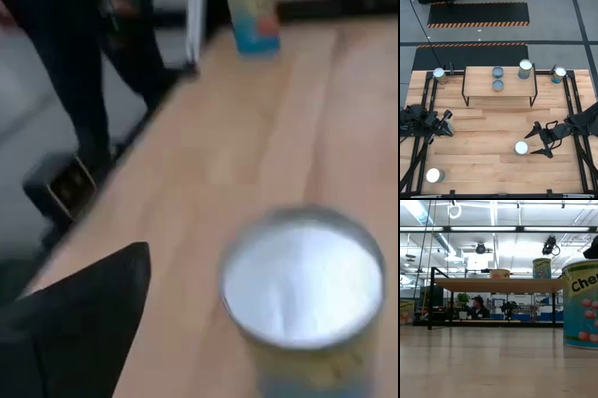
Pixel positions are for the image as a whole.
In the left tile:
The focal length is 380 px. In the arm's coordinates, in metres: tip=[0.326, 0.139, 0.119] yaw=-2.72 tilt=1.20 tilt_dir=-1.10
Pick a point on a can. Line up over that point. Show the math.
Can: at (304, 284)
Where the gripper would land: (299, 330)
Gap right in the image ≈ 0.003 m
Gap up in the image ≈ 0.019 m
Image right, in the arm's axes = (cos(yaw), sin(yaw)) = (cos(-2.72), sin(-2.72)) = (-0.912, -0.409)
Image up, in the arm's axes = (-sin(yaw), cos(yaw)) = (0.409, -0.912)
Move = gap right * image right + gap up * image up = 0.003 * (-0.912, -0.409) + 0.019 * (0.409, -0.912) = (0.005, -0.019) m
Target = tip + move = (0.326, 0.139) + (0.005, -0.019) = (0.331, 0.120) m
Length of the move = sqrt(0.005^2 + (-0.019)^2) = 0.01965 m
Lined up already (within 0.02 m)? 0.01965 < 0.02, so yes
